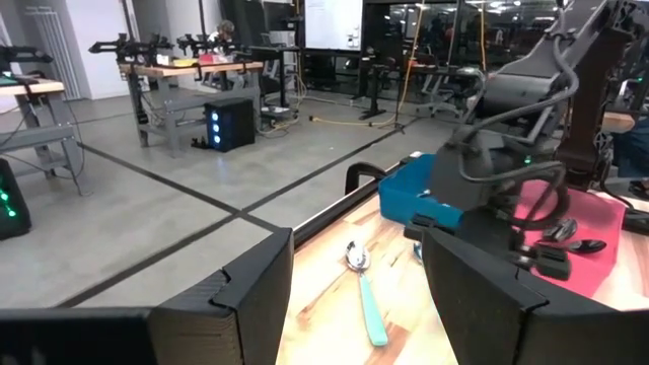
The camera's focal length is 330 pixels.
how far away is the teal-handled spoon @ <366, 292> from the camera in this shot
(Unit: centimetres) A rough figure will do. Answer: Approximately 45 cm
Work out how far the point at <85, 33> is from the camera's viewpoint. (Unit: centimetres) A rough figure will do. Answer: Approximately 493 cm
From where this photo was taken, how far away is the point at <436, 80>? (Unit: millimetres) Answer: Approximately 4978 mm
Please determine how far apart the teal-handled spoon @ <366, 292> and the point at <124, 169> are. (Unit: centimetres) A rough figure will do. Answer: Approximately 318 cm
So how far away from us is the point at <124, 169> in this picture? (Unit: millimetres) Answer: Approximately 2971 mm
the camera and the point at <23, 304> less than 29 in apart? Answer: No
